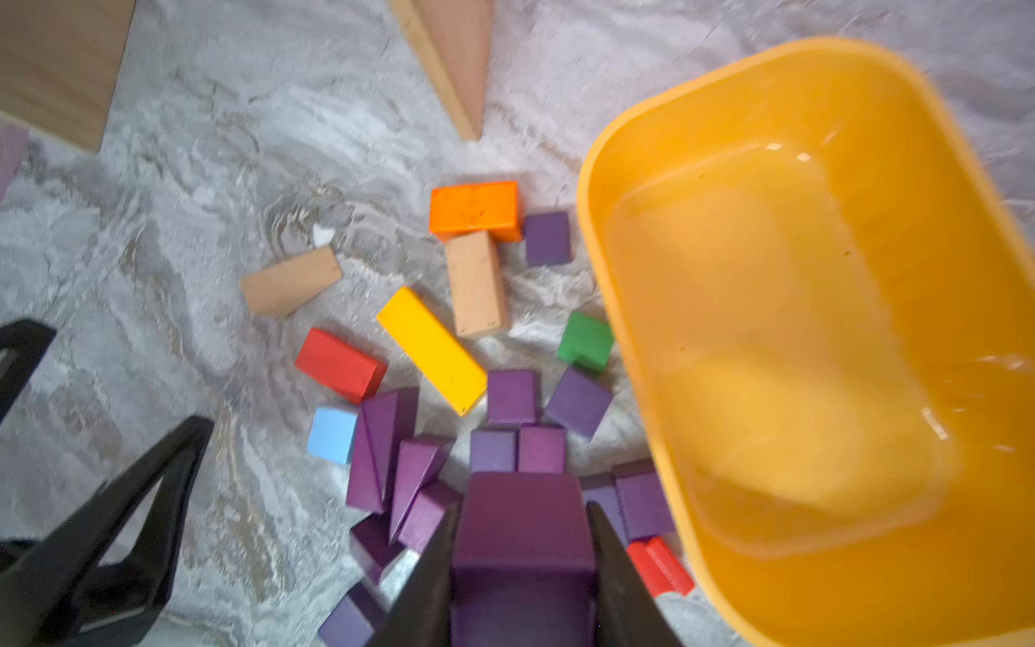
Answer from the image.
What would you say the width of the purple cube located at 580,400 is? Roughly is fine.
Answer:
3 cm
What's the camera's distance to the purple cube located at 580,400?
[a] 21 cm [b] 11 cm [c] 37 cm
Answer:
[a]
